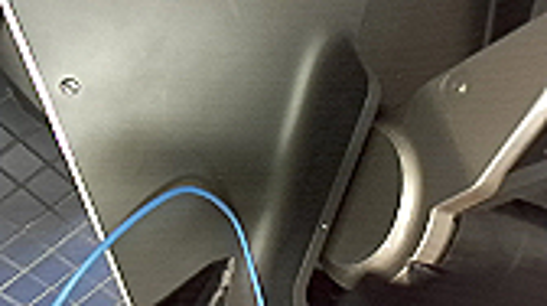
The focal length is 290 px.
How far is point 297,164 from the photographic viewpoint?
22.1 cm

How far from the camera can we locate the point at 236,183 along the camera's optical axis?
0.215 metres

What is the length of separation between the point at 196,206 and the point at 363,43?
207mm

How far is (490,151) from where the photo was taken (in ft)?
0.463

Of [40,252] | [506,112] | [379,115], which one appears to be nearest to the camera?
[506,112]

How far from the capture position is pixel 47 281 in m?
0.489

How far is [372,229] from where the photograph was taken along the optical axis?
181 millimetres

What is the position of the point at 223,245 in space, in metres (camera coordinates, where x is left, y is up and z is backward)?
(0.034, -0.063, -0.214)

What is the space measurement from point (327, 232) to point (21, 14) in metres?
0.226

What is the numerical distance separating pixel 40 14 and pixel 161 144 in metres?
0.096

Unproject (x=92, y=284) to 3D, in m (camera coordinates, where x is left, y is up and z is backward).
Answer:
(0.312, -0.220, -0.512)

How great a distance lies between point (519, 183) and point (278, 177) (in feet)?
0.462

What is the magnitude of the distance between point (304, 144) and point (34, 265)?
0.521m

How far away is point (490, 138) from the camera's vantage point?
14.3 cm

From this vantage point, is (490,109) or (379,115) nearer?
(490,109)

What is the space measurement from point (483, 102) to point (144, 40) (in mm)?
198

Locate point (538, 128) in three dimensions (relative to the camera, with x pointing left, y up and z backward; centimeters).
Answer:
(-12.5, 1.5, -13.4)

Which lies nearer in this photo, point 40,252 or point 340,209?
point 340,209

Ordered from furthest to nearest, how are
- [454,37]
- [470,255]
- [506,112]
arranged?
[454,37], [470,255], [506,112]

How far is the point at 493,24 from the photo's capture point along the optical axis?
32.8cm

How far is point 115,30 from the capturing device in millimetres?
177

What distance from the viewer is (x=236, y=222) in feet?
0.693

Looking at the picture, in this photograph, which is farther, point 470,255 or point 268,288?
point 268,288
